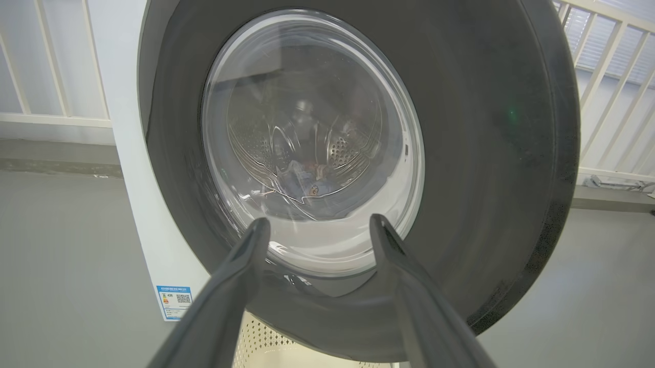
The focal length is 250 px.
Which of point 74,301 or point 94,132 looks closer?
point 74,301

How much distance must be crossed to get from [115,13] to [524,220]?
0.47 m

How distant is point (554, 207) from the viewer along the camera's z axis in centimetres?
15.3

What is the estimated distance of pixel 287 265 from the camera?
13.22 inches

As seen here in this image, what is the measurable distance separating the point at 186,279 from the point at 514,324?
0.82 meters

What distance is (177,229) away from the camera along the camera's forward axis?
1.309 ft

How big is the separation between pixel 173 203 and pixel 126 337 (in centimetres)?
38.6

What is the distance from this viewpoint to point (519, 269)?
17.5 centimetres

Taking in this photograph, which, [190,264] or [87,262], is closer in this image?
[190,264]

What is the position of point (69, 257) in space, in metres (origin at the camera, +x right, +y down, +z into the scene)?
(-0.719, 0.222, 0.663)

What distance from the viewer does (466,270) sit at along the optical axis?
0.651 feet

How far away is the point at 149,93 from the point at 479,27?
0.36 m

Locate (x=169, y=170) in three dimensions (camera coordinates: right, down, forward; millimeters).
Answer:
(-226, -11, 355)

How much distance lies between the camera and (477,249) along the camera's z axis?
0.620 feet

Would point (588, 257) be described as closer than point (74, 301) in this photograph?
No

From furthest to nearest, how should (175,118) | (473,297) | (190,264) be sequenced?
(190,264)
(175,118)
(473,297)

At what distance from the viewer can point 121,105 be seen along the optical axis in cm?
33.5

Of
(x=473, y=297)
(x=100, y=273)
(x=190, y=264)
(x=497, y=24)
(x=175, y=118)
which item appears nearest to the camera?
(x=497, y=24)

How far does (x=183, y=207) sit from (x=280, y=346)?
1.229ft

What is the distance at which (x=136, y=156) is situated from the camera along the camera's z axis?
0.37 metres

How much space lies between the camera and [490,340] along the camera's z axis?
594 mm

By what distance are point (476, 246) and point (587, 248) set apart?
128.4 cm

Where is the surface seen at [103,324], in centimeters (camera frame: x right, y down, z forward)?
(-49.8, 32.8, 53.1)
